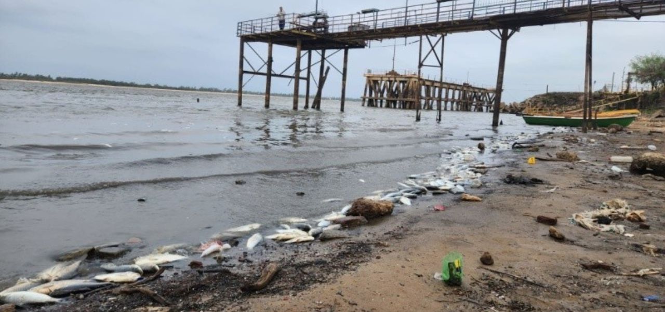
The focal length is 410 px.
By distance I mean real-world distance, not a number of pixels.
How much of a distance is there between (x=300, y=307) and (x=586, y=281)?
2635 mm

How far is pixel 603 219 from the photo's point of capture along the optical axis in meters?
5.84

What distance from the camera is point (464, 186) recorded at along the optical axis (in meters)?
9.00

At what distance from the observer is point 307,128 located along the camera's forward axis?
23016mm

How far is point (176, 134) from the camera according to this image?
1762cm

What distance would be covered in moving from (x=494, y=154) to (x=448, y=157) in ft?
6.40

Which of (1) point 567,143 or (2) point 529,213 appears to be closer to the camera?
(2) point 529,213

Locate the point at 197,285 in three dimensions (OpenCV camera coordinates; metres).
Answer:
(-1.23, 1.18, 3.72)

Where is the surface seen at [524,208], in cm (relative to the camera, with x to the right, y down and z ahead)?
(318, 87, 675)

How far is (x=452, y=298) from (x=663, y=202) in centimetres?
583

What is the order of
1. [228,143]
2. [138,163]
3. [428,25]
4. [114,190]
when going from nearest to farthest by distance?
[114,190] → [138,163] → [228,143] → [428,25]

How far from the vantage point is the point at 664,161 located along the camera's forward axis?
9188 millimetres

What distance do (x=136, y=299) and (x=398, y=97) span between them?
66783 millimetres

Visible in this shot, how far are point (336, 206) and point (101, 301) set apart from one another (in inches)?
175

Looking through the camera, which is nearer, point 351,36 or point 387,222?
point 387,222

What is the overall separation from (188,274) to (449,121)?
36.5 meters

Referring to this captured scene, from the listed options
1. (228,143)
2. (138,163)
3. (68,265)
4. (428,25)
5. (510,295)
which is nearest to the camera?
(510,295)

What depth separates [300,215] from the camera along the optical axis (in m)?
6.82

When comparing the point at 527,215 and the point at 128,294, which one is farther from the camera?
the point at 527,215

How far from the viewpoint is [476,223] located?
5977mm

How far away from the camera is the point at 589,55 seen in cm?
2022

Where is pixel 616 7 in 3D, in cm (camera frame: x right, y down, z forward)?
(1389, -729, 2002)

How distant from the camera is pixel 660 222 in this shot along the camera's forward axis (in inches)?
228
